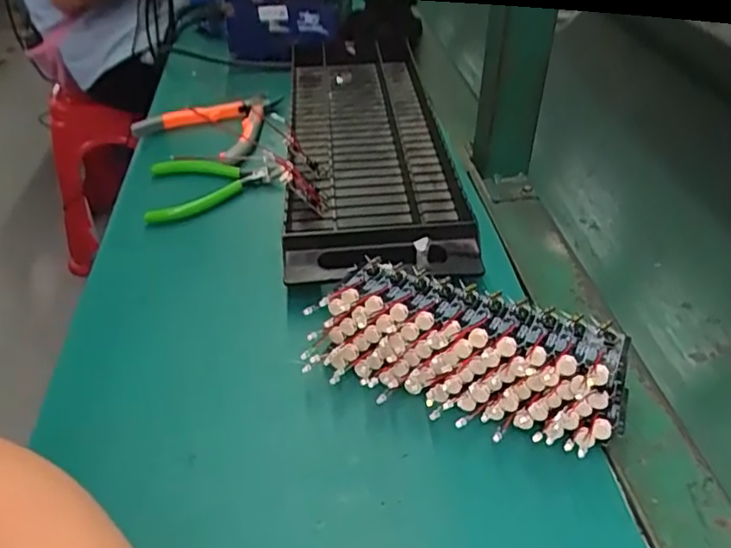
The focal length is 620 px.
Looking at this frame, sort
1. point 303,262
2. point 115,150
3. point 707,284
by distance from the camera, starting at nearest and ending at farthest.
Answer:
point 303,262 < point 707,284 < point 115,150

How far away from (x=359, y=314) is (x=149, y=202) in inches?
9.44

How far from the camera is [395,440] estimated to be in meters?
0.328

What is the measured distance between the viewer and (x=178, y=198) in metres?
0.516

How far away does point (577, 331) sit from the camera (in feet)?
1.100

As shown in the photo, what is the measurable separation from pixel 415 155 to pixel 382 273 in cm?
18.5

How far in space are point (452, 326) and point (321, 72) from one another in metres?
0.414

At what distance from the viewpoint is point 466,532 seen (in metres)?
0.294

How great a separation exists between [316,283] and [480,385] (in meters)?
0.132

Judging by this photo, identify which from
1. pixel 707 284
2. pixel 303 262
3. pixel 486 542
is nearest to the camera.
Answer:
pixel 486 542

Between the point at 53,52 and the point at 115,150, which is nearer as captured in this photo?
the point at 115,150

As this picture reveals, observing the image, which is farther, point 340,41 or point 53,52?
point 53,52

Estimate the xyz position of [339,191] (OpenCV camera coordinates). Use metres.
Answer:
(-0.021, -0.066, 0.501)

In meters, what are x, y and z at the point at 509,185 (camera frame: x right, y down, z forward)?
(0.118, -0.072, 0.510)

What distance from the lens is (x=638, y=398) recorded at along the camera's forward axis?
34.4cm

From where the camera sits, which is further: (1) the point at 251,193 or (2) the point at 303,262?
(1) the point at 251,193

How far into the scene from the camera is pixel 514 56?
0.441 m

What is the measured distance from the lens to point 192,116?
1.939 feet

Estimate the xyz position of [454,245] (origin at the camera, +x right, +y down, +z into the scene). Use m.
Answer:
(0.061, -0.020, 0.425)

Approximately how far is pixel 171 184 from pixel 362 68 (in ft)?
0.795

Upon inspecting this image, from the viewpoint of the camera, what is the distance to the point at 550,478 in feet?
1.009

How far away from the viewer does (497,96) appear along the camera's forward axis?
463mm

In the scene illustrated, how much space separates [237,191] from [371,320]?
22.2cm
